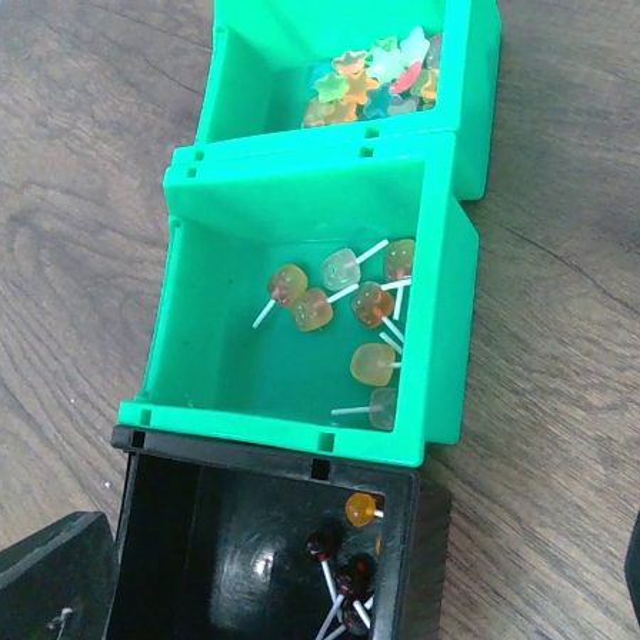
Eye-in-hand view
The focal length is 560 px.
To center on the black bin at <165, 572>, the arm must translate left.
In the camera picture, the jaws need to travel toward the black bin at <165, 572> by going down.
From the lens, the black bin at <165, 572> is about 29 centimeters away.
